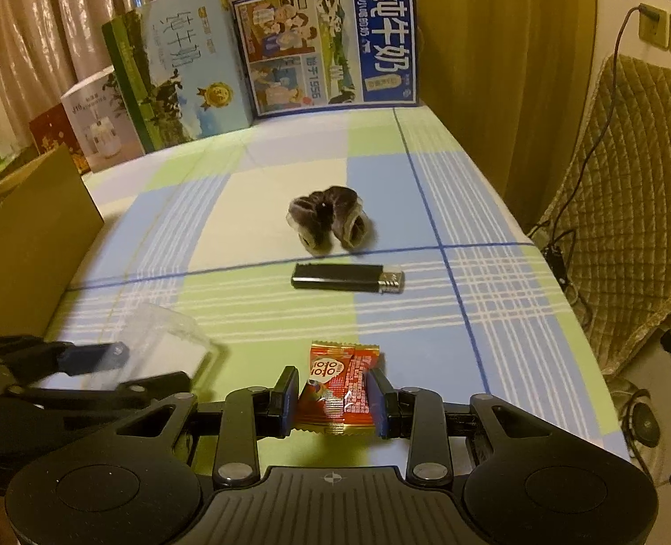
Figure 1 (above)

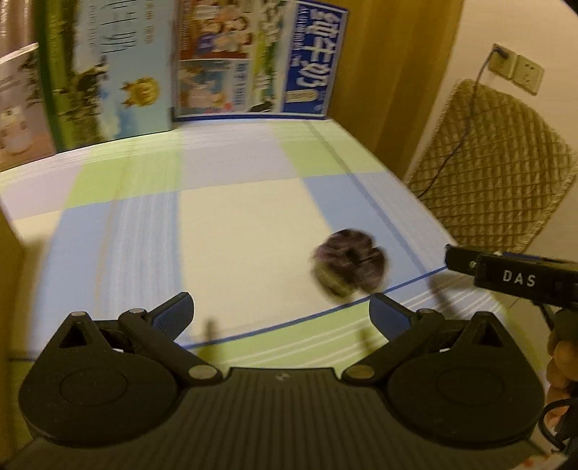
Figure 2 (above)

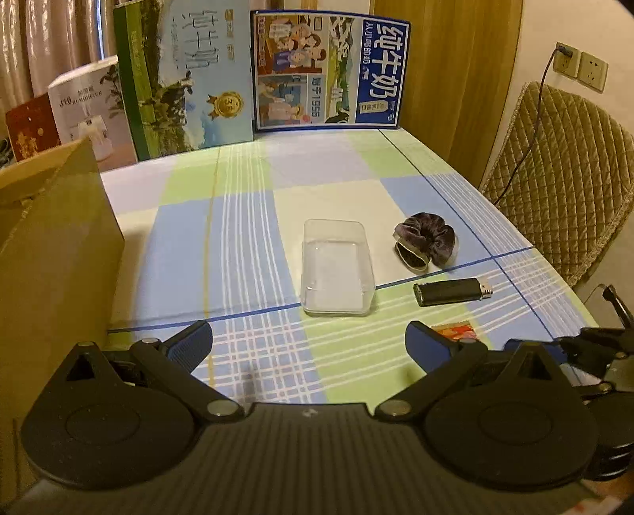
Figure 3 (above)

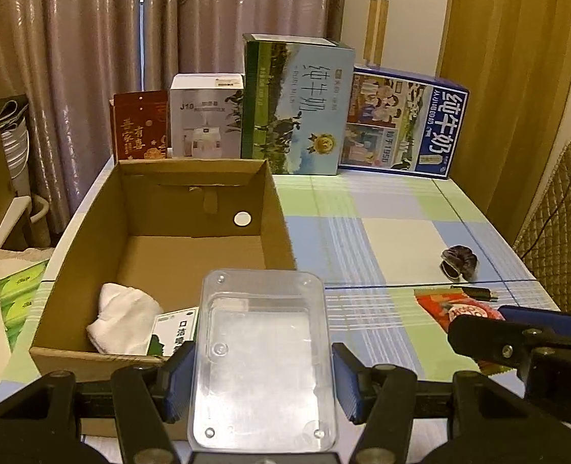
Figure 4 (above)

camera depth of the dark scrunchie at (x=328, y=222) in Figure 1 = 268 mm
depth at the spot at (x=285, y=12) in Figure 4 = 1421 mm
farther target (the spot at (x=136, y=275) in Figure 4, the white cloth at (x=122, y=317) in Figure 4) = the spot at (x=136, y=275) in Figure 4
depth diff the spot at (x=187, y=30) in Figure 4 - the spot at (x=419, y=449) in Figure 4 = 1059 mm
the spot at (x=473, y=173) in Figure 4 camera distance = 984 mm
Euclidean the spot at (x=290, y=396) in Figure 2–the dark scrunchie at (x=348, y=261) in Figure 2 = 162 mm
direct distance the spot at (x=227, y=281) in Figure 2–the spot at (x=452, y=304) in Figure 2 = 216 mm
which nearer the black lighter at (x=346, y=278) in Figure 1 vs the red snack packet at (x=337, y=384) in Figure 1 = the red snack packet
